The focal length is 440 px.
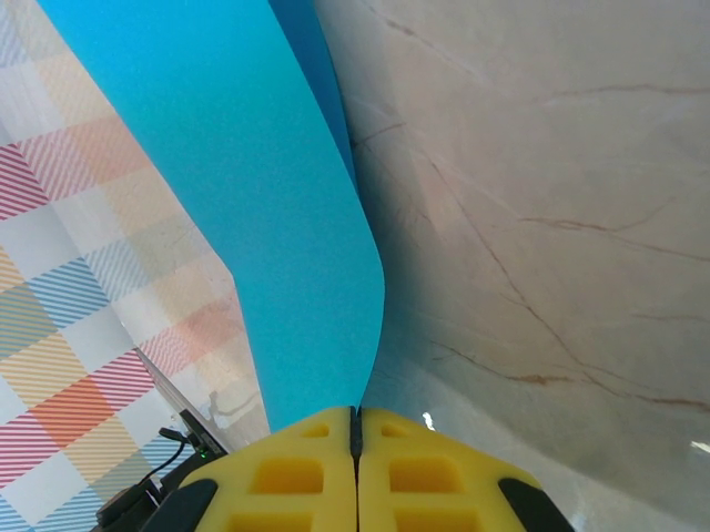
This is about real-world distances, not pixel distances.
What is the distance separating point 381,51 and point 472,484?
0.065m

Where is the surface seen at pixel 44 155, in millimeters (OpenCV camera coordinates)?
(-277, -102, 393)

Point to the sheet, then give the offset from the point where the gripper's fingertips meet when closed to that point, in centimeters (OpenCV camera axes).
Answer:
(245, 188), offset (-3.0, -5.6, 2.5)

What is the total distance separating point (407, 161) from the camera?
0.241ft

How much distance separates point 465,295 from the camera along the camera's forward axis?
7.9 cm

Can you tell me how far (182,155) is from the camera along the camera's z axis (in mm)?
134

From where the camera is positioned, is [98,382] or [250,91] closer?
[250,91]

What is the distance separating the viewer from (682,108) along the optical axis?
1.69 inches

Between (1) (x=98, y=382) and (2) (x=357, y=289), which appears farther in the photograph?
(1) (x=98, y=382)

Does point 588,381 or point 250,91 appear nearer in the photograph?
point 588,381

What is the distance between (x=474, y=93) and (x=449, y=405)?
7.0cm

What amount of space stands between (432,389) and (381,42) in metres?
0.075

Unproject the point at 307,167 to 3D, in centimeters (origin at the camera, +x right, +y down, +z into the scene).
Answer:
(-0.9, -2.1, 9.2)

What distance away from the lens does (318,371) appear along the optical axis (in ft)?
0.466

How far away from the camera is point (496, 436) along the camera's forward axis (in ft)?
0.306

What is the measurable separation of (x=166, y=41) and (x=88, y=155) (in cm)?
18.7

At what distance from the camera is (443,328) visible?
89mm

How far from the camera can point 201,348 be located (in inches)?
11.30
